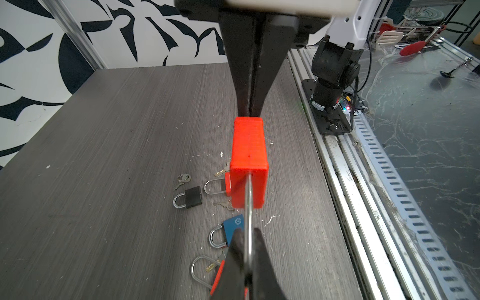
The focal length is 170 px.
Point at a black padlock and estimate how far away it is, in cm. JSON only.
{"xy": [192, 194], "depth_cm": 31.1}
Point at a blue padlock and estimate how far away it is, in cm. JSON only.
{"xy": [234, 223], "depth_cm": 27.5}
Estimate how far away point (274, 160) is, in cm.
36.0
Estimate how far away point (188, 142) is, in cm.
39.9
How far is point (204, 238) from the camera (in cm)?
27.6
